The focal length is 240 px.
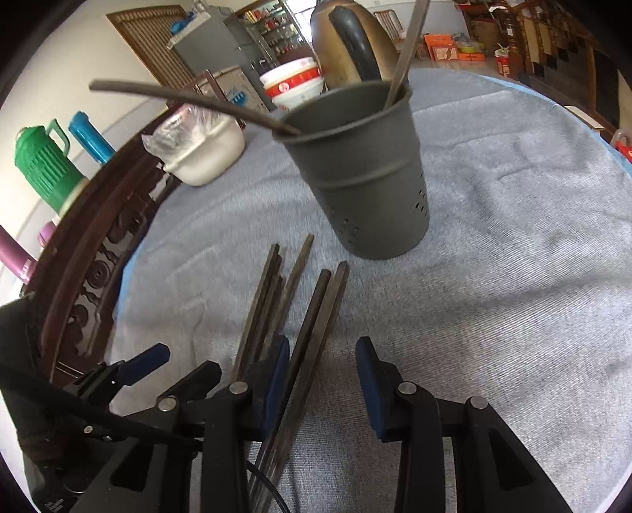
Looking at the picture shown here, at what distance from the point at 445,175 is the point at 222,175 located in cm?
37.3

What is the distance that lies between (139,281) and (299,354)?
0.34 m

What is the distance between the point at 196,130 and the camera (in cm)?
31.5

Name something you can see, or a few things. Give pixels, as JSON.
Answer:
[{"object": "metal handle", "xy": [407, 43]}]

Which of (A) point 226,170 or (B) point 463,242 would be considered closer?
(B) point 463,242

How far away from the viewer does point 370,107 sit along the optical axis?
12.1 cm

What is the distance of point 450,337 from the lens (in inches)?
4.60

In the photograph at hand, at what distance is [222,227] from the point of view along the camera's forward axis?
28.0 cm

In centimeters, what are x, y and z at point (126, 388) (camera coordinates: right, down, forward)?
(-24.4, 13.8, 20.8)

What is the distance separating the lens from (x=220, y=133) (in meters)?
0.34

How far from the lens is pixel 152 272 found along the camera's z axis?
1.035 ft

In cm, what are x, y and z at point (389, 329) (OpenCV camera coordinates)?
(4.0, 3.0, 13.5)

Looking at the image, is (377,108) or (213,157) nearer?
(377,108)

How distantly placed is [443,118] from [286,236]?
246 millimetres

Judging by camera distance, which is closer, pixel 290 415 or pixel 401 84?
pixel 401 84

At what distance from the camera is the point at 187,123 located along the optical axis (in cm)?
30.3

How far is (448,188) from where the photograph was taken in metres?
0.17

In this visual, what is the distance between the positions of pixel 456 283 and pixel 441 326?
30mm
